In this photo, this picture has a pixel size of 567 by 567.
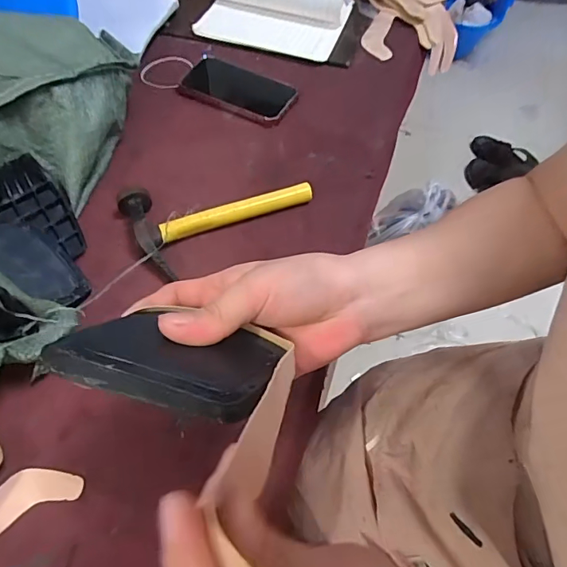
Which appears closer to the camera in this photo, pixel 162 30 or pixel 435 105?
pixel 162 30

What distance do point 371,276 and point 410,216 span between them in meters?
1.035

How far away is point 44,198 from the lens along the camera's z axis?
0.503m

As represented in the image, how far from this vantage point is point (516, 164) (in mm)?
1407

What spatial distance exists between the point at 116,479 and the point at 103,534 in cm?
4.1

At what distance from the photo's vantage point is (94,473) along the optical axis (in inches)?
14.33

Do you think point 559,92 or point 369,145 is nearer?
point 369,145

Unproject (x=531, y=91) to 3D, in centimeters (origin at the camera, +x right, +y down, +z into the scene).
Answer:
(88.9, -67.9, 177.0)

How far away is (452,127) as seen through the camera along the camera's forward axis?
1.712m

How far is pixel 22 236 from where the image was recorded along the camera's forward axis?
0.443 meters

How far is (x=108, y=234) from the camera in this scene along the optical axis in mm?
505

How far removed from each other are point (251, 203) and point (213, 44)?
1.058ft

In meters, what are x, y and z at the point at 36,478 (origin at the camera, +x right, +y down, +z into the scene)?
(-0.202, 0.160, 0.358)

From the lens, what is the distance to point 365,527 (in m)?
0.403

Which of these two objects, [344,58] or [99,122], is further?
[344,58]

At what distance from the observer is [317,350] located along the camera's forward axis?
0.262 m

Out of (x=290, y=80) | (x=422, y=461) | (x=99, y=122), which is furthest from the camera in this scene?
(x=290, y=80)

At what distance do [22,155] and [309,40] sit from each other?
433mm

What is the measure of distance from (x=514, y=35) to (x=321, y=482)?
1.938m

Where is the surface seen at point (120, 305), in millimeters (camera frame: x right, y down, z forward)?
(-164, 24, 456)

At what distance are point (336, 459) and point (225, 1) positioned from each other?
67.1 centimetres

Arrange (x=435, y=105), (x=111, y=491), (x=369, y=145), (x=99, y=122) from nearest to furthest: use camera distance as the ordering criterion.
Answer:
(x=111, y=491), (x=99, y=122), (x=369, y=145), (x=435, y=105)

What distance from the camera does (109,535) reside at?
0.340 metres
